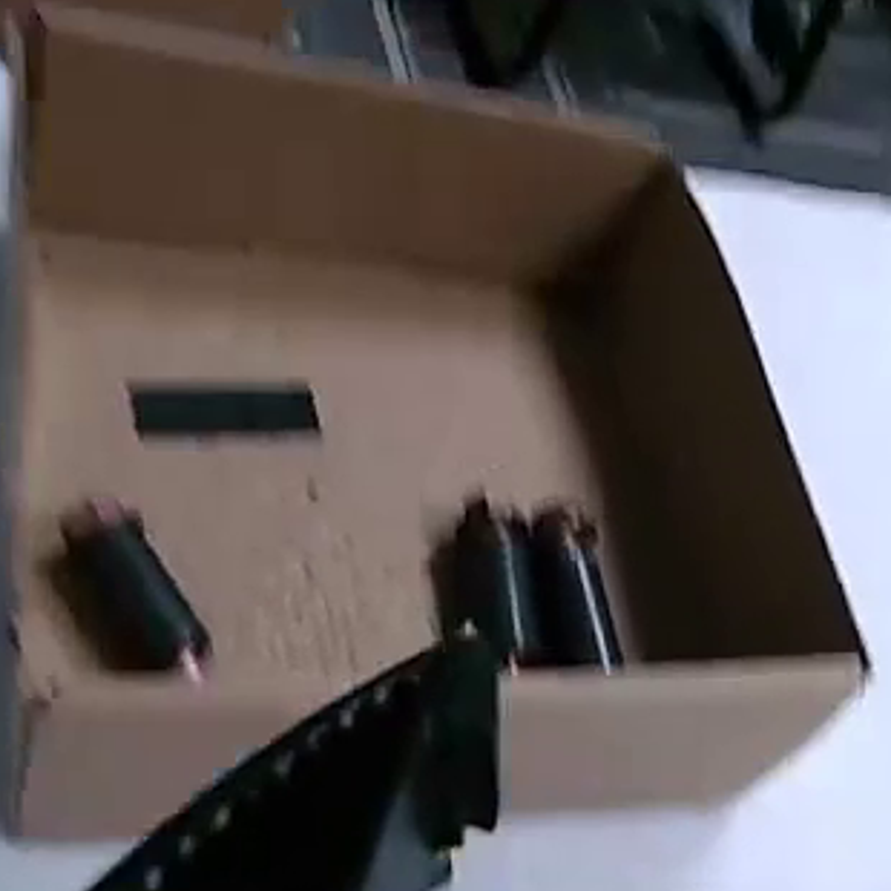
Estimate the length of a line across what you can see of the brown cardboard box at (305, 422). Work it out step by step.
True size ≈ 20.1 cm
Opposite edges: (21, 422), (777, 422)
Apparent size = 777 - 21 = 756 px
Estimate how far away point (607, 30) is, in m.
1.846
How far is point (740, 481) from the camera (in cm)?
36.6
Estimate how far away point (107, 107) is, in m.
0.346
